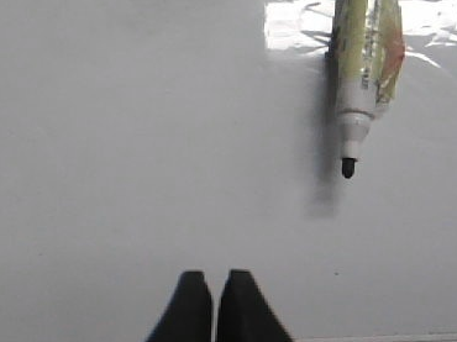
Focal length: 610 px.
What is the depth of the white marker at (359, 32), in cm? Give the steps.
Real size ≈ 2.8 cm
Opposite edges: (332, 35), (401, 29)
Size in pixels = sqrt((401 - 332)^2 + (35 - 29)^2) = 69 px
Depth = focal length * real size / size in pixels = 610 * 2.8 / 69 = 24.8 cm
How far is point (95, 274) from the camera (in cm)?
24.0
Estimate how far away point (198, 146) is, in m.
0.256
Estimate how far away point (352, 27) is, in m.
0.247
